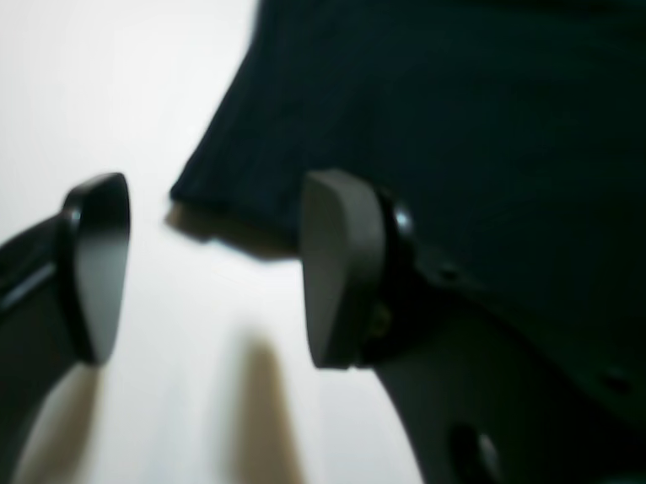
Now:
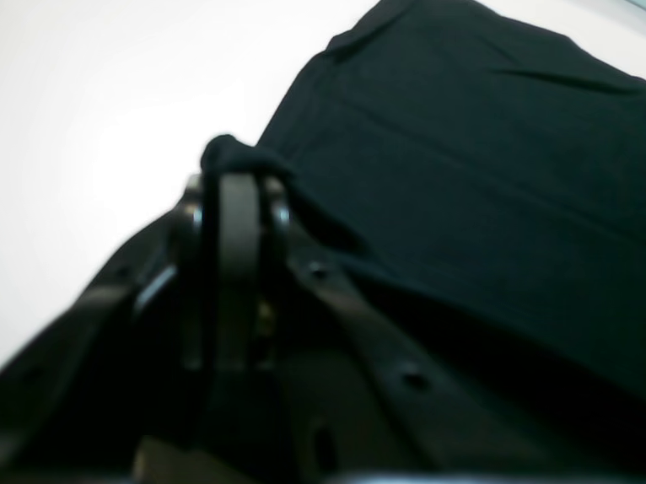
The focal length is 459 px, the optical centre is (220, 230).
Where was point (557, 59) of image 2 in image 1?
out of view
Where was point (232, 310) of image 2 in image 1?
moved
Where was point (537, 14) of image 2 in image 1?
out of view
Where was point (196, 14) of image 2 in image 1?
out of view
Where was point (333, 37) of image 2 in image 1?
out of view
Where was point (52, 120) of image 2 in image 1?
out of view
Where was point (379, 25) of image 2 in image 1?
out of view
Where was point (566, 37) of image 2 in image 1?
out of view
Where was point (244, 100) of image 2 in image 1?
out of view
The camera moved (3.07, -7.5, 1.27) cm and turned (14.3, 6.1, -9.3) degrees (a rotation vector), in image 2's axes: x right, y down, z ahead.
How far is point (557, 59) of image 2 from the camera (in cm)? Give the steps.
Match in image 1: out of view, so can't triangulate
Depth by eye ≈ 38.0 cm
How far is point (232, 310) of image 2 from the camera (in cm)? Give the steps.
Match in image 1: it moved, so can't triangulate
Depth by eye ≈ 10.2 cm
